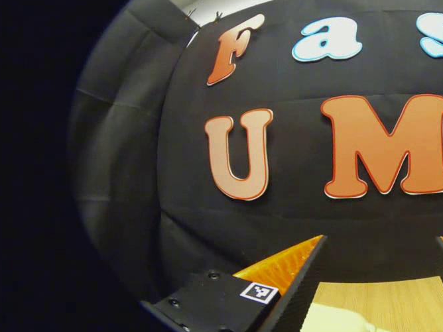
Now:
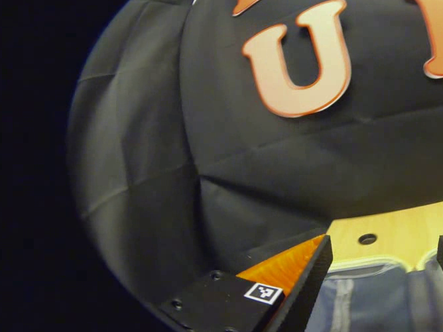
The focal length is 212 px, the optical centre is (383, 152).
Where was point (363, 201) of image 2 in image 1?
hidden
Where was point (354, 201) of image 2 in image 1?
hidden
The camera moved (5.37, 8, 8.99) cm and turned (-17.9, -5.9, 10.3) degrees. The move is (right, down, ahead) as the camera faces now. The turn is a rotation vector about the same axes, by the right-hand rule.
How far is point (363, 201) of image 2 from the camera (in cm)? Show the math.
Match in image 1: hidden, so can't triangulate
Depth by eye ≈ 59.2 cm
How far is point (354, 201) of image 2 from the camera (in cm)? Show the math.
Match in image 1: hidden, so can't triangulate
Depth by eye ≈ 59.1 cm
